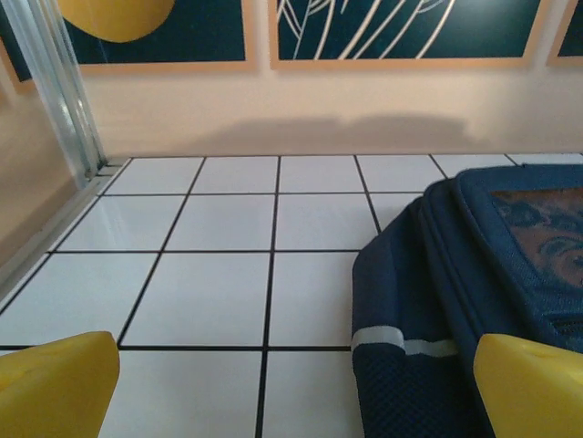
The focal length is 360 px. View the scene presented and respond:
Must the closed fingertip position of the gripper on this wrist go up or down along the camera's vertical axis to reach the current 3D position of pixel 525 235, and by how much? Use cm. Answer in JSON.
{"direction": "up", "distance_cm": 2.6}

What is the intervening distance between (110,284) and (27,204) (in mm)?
208

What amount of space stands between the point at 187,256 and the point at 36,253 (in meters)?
0.140

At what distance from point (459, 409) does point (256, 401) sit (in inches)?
4.26

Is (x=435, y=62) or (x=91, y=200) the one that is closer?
(x=91, y=200)

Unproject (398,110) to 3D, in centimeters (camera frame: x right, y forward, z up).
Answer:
(14.7, 48.6, 14.9)

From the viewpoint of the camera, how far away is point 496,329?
0.549ft

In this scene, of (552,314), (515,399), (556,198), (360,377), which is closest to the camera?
(515,399)

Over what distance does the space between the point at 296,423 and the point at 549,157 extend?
46.6 cm

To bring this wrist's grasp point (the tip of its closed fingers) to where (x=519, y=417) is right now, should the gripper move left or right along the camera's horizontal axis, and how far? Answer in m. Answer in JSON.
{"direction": "right", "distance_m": 0.049}

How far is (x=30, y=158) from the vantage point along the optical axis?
1.370 ft

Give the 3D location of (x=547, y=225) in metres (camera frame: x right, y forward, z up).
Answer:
(0.150, 0.208, -0.003)

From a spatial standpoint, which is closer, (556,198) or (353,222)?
(556,198)

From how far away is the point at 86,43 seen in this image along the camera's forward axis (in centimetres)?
44.4

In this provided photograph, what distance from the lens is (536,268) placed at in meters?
0.181

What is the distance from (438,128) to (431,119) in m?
0.017

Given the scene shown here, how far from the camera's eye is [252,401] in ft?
0.682

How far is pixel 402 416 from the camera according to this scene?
0.169m

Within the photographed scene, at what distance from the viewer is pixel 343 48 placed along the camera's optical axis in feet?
1.464

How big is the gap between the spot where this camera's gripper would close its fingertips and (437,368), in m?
0.131

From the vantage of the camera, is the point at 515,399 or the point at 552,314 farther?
the point at 552,314

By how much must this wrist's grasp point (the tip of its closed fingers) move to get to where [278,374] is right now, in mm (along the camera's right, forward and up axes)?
(-9, 128, -60)

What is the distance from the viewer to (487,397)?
0.292ft

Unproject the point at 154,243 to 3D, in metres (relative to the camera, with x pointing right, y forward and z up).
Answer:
(-0.126, 0.334, -0.021)

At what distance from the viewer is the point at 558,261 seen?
0.608ft

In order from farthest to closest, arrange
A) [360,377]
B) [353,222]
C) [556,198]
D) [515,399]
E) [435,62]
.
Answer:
1. [435,62]
2. [353,222]
3. [556,198]
4. [360,377]
5. [515,399]

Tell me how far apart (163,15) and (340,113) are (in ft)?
0.816
